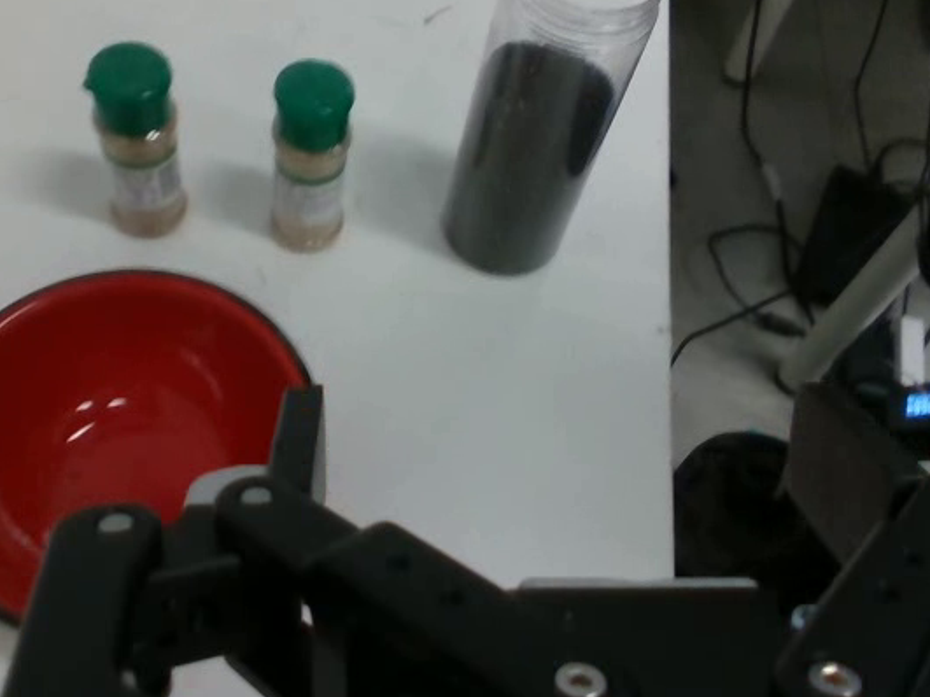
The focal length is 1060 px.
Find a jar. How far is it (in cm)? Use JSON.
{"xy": [130, 72], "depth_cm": 45.9}
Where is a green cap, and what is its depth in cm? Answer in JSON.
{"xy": [312, 90], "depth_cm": 46.3}
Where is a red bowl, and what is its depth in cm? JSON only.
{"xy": [111, 387], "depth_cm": 47.0}
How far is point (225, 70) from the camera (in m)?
0.599
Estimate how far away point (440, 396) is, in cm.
50.4
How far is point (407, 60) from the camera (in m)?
0.617
